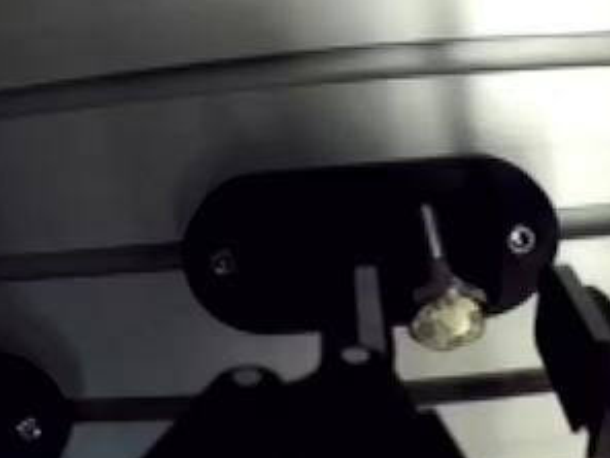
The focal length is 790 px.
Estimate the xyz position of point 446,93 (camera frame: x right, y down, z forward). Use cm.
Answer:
(3.8, -3.6, 21.0)

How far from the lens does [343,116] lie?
0.213 m

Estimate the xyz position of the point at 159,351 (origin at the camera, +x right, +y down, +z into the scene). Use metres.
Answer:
(-0.044, 0.037, 0.235)

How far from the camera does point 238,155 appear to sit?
0.217 meters

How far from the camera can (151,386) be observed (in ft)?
0.784

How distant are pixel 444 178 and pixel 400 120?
0.064 ft

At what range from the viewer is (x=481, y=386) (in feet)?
0.788

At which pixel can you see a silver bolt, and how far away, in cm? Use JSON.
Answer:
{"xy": [439, 289], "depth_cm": 17.7}

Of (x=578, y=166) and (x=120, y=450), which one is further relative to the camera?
(x=120, y=450)

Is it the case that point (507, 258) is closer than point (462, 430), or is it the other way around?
point (507, 258)

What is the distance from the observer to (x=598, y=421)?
5.35 inches

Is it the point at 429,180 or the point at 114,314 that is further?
the point at 114,314

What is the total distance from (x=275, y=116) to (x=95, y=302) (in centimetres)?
7.8

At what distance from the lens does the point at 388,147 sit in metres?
0.215

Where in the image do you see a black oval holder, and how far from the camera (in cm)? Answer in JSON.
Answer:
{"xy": [279, 248], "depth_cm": 21.2}

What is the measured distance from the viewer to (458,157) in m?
0.210

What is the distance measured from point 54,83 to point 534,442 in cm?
18.5

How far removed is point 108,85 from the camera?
219mm
